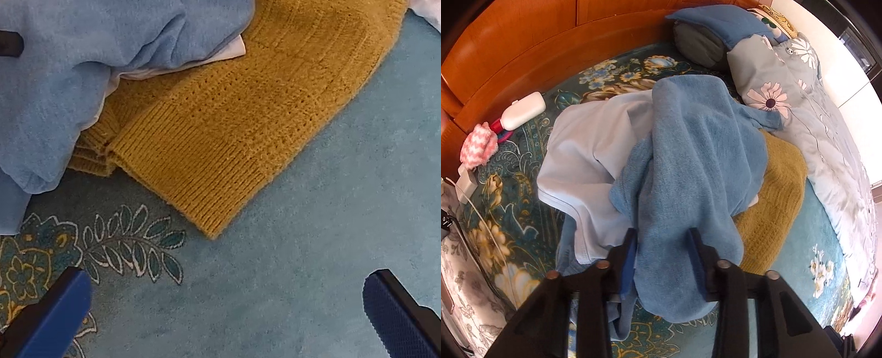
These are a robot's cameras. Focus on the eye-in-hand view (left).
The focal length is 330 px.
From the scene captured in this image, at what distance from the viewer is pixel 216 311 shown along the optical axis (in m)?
0.257

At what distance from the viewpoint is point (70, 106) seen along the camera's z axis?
8.72 inches

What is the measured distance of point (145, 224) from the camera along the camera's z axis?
0.282 metres

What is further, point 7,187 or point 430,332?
point 7,187

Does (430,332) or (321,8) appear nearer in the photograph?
(430,332)

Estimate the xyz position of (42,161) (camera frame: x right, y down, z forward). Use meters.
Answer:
(-0.132, -0.012, 0.219)

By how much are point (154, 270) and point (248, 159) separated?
0.123 m

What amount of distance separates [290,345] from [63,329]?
0.698 feet

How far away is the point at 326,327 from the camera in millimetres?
248

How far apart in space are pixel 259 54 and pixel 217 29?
52 mm

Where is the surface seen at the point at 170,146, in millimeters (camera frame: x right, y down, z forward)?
(-44, -29, 292)

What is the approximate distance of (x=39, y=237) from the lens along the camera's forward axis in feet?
0.928

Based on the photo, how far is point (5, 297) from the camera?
263mm

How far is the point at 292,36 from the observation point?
32.3 cm

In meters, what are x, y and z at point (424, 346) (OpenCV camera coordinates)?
(0.053, 0.045, 0.066)

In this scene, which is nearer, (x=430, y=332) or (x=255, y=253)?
(x=430, y=332)

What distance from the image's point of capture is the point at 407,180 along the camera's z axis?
282 mm

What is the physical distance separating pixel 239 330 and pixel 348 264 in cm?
10.9

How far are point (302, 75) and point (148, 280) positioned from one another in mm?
233

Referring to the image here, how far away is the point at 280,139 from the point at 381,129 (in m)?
0.114

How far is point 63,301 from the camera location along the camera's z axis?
0.089 meters
